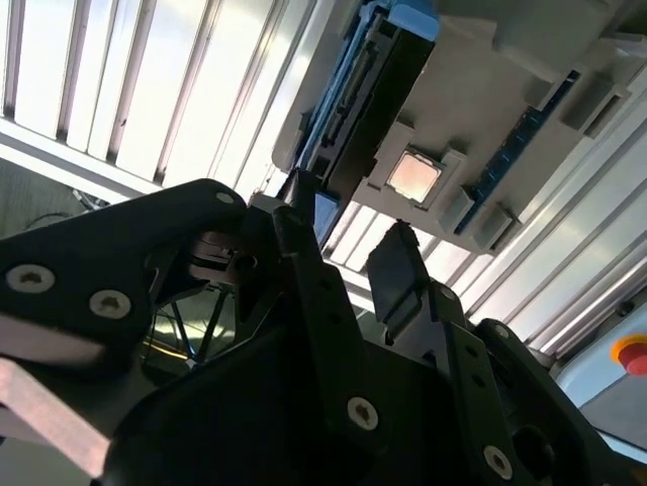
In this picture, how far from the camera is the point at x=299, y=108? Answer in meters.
About 0.299 m from the camera.
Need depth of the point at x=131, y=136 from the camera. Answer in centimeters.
Its depth is about 31.9 cm.
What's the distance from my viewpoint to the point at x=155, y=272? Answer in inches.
Estimated at 3.3 in.
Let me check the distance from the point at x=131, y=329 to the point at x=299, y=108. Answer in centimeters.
26.1 cm
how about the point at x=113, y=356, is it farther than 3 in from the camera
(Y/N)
N
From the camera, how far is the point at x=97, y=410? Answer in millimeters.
It's about 59 mm away.
